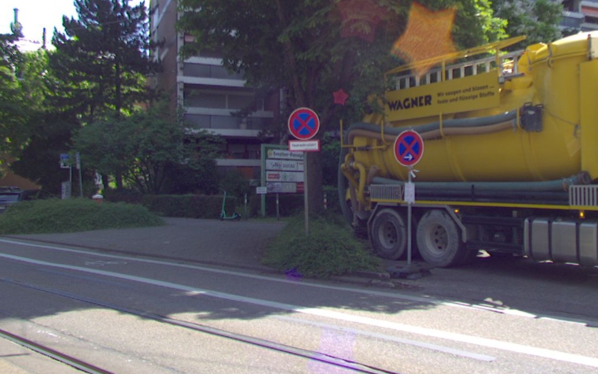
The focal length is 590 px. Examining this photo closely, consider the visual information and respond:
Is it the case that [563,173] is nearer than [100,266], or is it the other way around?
[563,173]

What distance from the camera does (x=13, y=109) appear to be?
32.5 m

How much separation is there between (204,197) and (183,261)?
12.0 meters

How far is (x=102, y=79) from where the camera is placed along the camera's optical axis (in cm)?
3487

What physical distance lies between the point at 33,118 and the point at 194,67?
998 centimetres

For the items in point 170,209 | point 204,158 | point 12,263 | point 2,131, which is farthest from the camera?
point 2,131

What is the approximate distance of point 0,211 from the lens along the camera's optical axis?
23.4 meters

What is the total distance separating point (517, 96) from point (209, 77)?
25155 mm

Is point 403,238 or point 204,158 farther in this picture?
point 204,158

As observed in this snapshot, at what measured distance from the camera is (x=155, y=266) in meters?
11.6

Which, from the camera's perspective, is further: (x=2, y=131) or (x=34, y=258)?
(x=2, y=131)

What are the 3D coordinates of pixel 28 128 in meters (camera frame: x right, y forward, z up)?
(-15.57, 34.29, 3.27)

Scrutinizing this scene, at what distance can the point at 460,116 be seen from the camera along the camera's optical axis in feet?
35.1

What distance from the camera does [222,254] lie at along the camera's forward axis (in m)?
13.2

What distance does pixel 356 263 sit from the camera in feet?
33.1

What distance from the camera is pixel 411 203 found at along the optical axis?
11321 millimetres

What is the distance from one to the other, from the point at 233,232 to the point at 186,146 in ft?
36.3

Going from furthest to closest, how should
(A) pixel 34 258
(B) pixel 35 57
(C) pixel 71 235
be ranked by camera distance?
(B) pixel 35 57
(C) pixel 71 235
(A) pixel 34 258

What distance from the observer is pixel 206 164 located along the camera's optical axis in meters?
30.4

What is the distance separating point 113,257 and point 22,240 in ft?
21.8

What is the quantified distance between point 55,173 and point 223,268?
27.4m

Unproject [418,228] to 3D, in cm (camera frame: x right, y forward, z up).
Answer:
(238, 1170, -81)

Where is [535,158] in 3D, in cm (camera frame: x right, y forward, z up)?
(381, 945, 45)
